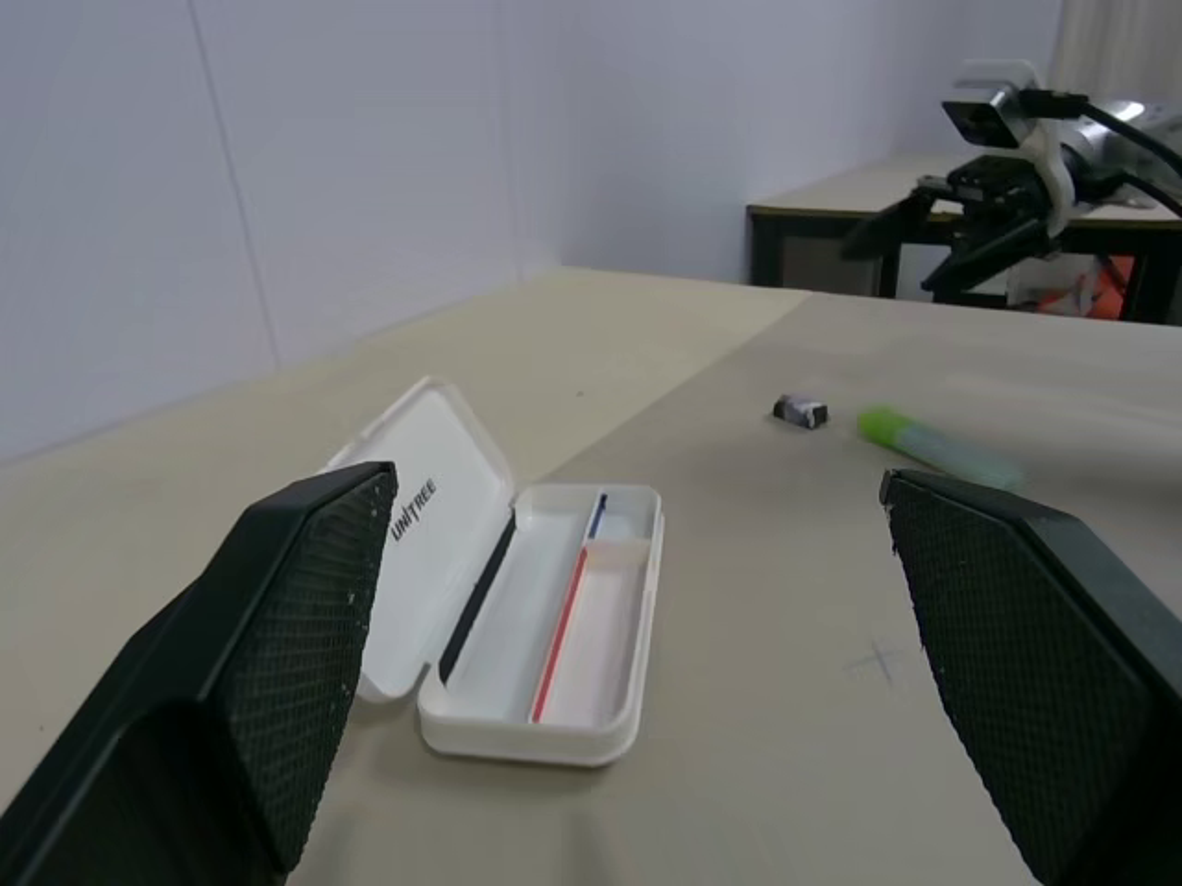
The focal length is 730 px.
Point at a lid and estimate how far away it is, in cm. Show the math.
Position in the image: (436, 580)
Endpoints: (407, 394), (444, 644)
Span in pixels = sqrt((444 - 407)**2 + (644 - 394)**2) = 253 px
Actual span ~ 11.9 cm
Depth = focal length * actual span / span in pixels = 730 * 11.9 / 253 = 34.3 cm
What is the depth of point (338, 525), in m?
0.081
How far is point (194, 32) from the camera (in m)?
0.619
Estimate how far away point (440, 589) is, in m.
0.326
